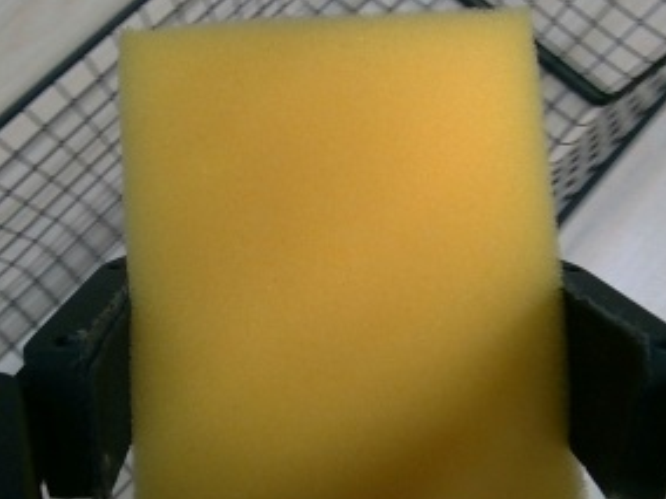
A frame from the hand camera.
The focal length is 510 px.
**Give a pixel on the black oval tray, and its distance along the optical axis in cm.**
Not in this picture.

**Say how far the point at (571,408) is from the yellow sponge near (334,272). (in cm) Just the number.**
4.2

